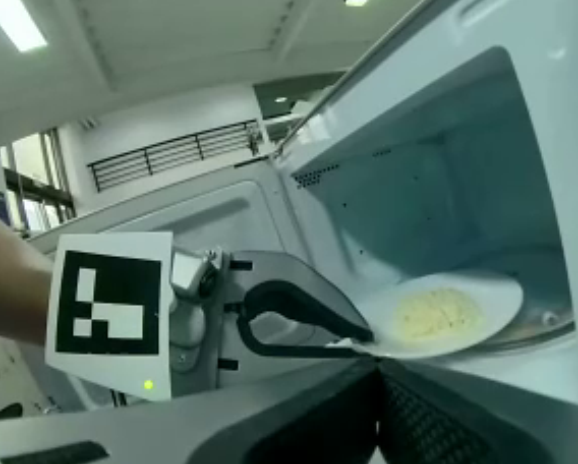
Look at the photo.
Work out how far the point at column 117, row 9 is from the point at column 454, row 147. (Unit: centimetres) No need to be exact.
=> 273 cm
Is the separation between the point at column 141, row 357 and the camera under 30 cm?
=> yes
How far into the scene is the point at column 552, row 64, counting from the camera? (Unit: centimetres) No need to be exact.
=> 6 cm
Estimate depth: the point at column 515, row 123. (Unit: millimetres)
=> 289 mm
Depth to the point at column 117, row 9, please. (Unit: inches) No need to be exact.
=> 78 in
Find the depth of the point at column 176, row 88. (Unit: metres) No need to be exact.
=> 3.08 m
